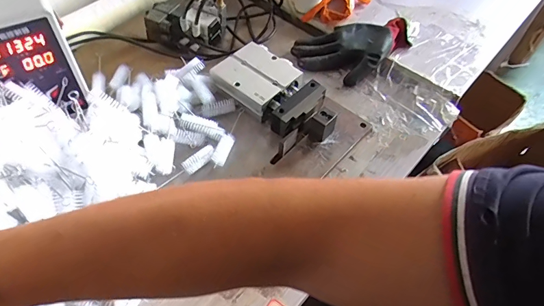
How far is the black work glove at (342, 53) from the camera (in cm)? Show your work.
Edges: (297, 64), (409, 24)
Actual span ≈ 21.0 cm
Apparent span = √((409 - 297)² + (64 - 24)²) = 119 px
Focal length ≈ 390 px
Distance from the camera = focal length · actual span / apparent span = 390 · 21.0 / 119 = 68.8 cm
